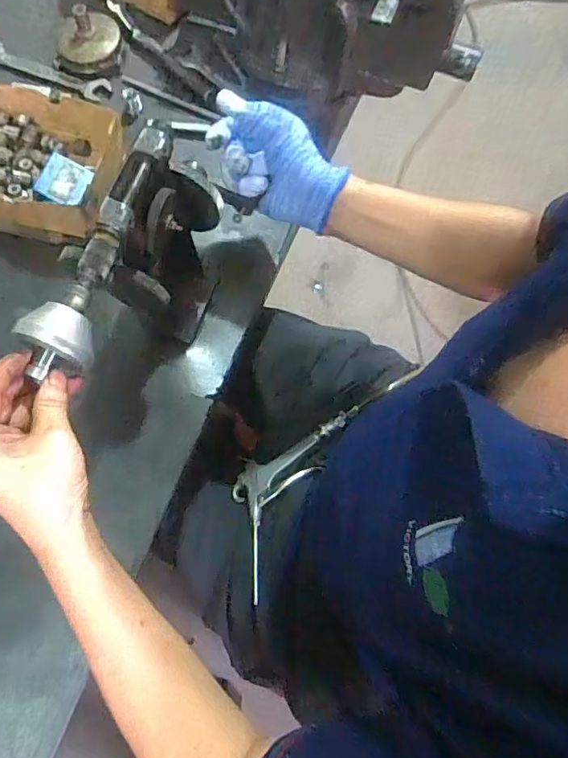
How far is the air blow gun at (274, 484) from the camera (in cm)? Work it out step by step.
Edges: (416, 367), (252, 606)
True span ~ 34.4 cm
Apparent span = sqrt((416 - 252)**2 + (606 - 367)**2) = 290 px
Focal length ~ 510 px
Depth = focal length * true span / apparent span = 510 * 34.4 / 290 = 60.5 cm
